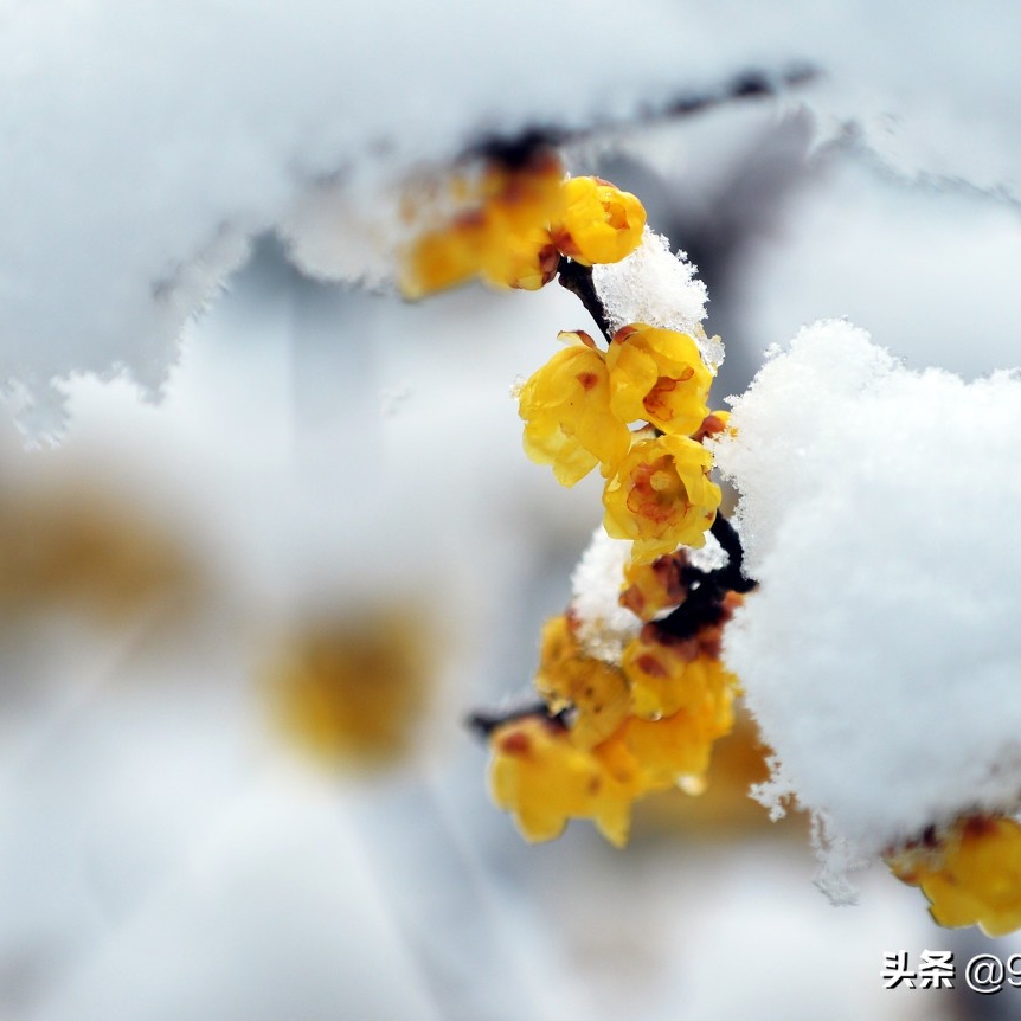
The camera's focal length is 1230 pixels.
Tell me how far it is between the surface at (455, 147) and the wintersweet blossom at (572, 413). I need it in mm. A rough figure will do. Number only.

47

Tell me how far it is between the surface at (648, 296) and the surface at (919, 604). I need it in mm. A rough figure will do. Number only.

55

Which is the more faraway one, the surface at (565, 392) or the surface at (919, 604)?

surface at (565, 392)

Range to the wintersweet blossom at (572, 413)? I need it in mm. A rough figure will do. Number only.

156

